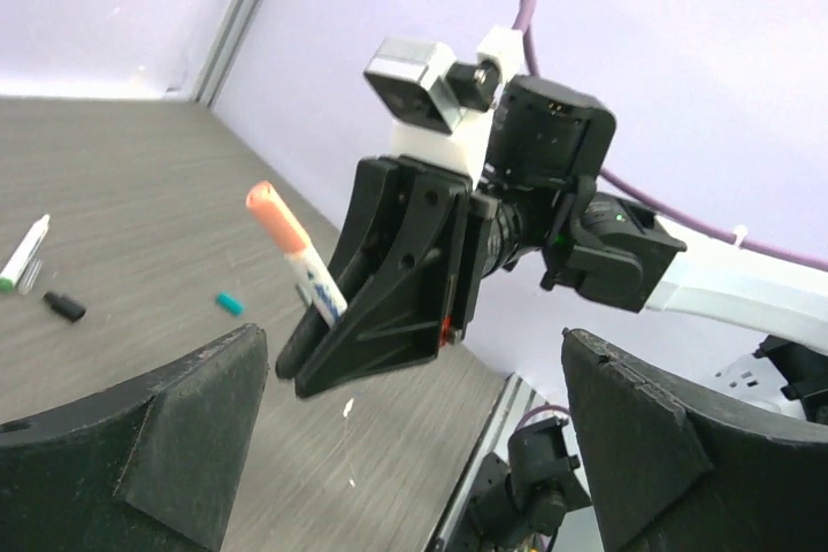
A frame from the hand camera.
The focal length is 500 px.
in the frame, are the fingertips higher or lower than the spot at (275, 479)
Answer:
higher
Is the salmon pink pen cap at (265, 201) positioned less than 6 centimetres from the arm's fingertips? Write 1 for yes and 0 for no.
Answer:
0
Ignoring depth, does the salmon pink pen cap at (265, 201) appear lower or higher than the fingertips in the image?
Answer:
higher
